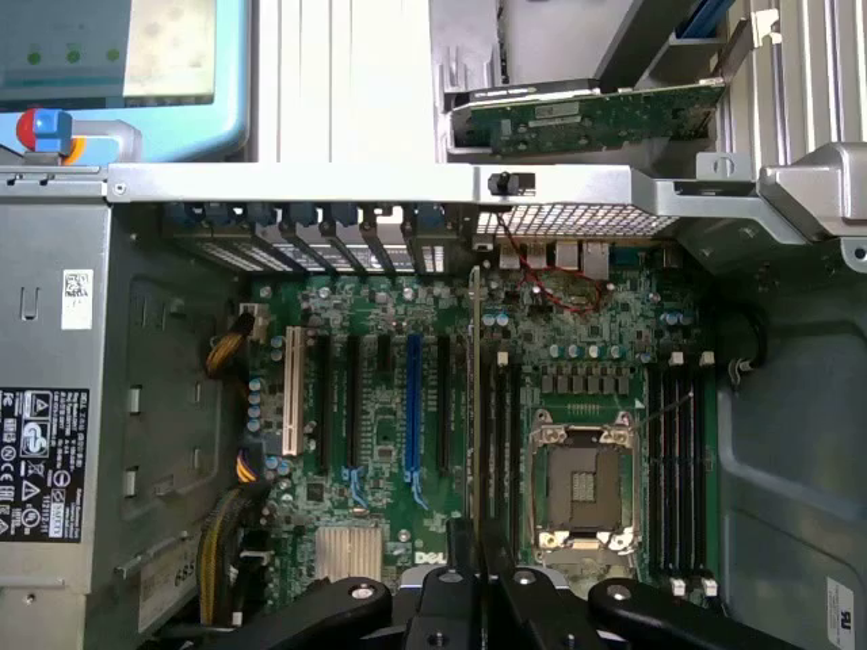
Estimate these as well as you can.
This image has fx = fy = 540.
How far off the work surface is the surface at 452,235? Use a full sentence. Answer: The surface at 452,235 is 0.120 m above the work surface.
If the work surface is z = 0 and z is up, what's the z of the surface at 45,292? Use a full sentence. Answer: Measured up from the work surface, the surface at 45,292 is at 0.157 m.
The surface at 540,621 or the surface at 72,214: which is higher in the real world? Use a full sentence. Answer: Of the surface at 540,621 and the surface at 72,214, the surface at 540,621 is higher.
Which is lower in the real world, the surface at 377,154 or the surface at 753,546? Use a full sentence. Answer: Of the surface at 377,154 and the surface at 753,546, the surface at 377,154 is lower.
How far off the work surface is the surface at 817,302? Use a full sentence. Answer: Measured up from the work surface, the surface at 817,302 is at 0.112 m.
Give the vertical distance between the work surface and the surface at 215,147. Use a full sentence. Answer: Relative to the work surface, the height of the surface at 215,147 is 0.036 m.
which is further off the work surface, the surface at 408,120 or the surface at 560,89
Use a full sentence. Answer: The one that's higher is the surface at 560,89.
